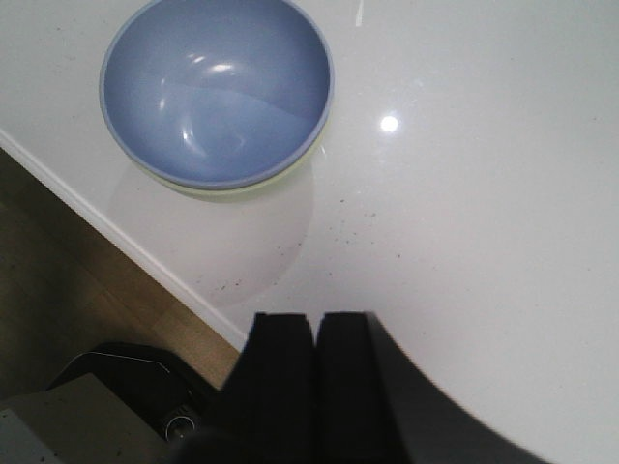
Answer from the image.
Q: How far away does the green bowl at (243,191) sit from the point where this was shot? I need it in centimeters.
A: 26.9 centimeters
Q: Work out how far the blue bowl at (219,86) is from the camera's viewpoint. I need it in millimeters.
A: 339 millimeters
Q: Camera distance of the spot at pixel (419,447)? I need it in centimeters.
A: 6.8 centimeters
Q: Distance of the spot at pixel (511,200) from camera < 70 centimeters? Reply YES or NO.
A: YES
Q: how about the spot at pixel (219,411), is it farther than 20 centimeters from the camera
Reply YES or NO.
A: NO
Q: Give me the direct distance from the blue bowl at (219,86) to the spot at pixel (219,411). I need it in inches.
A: 11.6 inches
